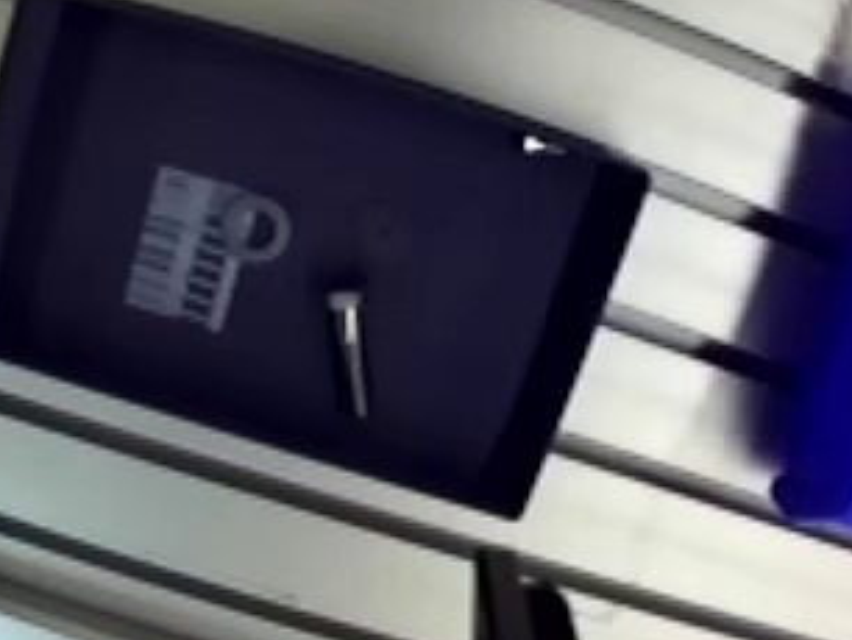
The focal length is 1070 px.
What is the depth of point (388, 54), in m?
0.34
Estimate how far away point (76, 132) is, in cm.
33.9
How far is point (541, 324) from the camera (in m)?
0.36
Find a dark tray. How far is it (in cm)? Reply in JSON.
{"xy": [174, 123], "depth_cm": 33.9}
